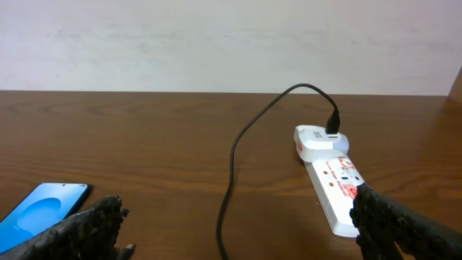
left or right the phone located at column 55, row 199: Left
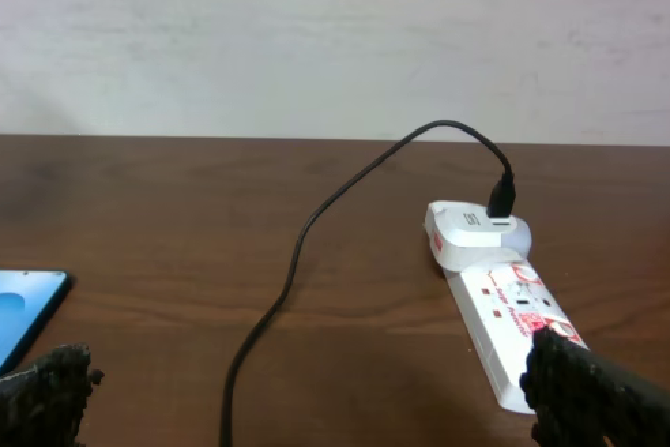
left or right the white adapter located at column 481, row 245: Right
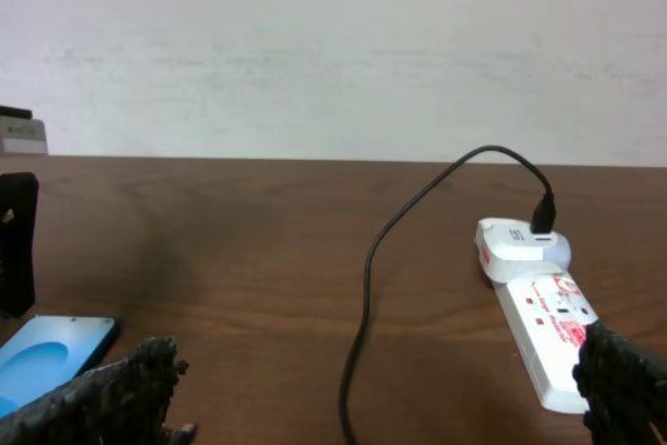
left or right the phone located at column 59, row 345: Left
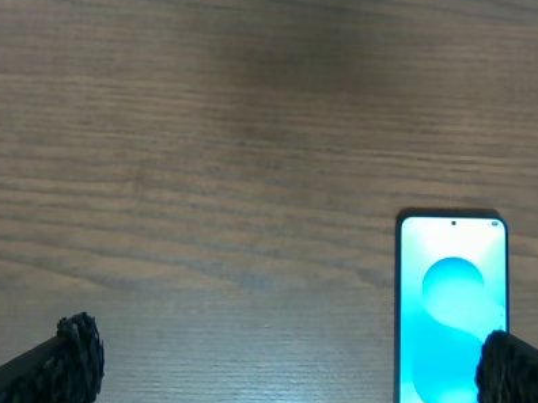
left or right the phone located at column 451, row 240: Right
